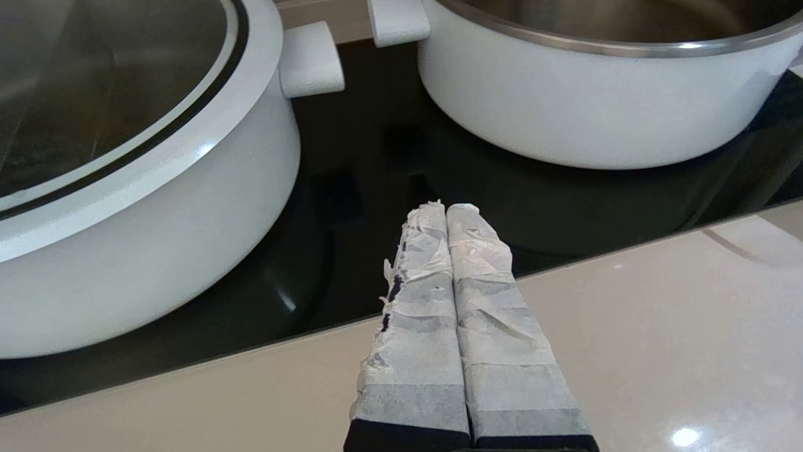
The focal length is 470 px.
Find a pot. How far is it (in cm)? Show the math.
Pixel: (592, 106)
Opposite edges: (420, 76), (781, 76)
Size in the image = 781 - 420 = 361 px
Physical size ≈ 27.5 cm
Depth = focal length * physical size / size in the image = 470 * 27.5 / 361 = 35.8 cm
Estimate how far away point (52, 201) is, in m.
0.218
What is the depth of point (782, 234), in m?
0.338
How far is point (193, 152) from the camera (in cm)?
23.9
